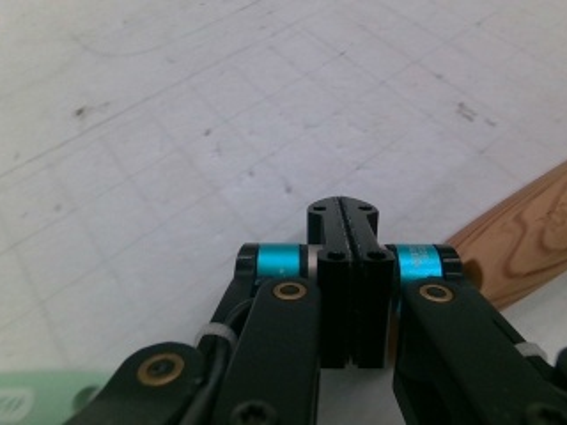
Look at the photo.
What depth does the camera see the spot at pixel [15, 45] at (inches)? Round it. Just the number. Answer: 7
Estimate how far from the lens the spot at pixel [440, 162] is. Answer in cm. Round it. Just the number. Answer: 13
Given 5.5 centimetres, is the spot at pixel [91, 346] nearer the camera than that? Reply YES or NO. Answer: NO
